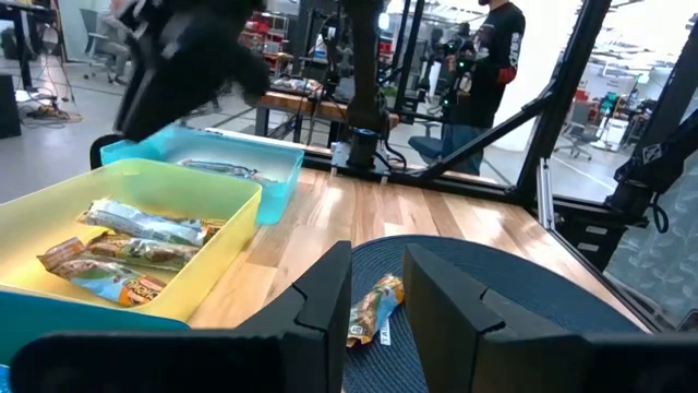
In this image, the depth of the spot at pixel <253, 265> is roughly 42.4 centimetres.
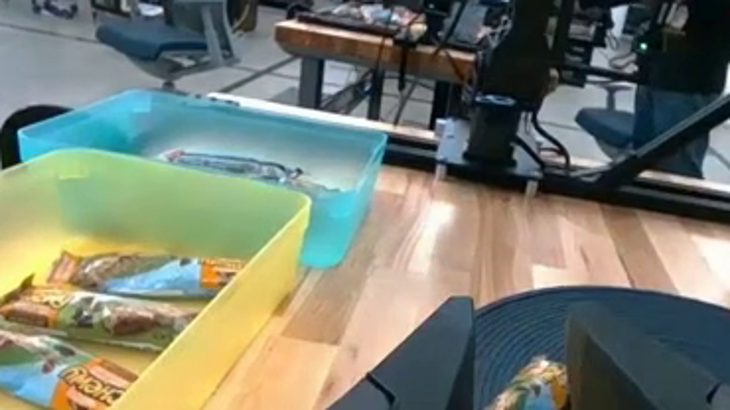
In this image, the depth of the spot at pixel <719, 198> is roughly 77.4 centimetres.
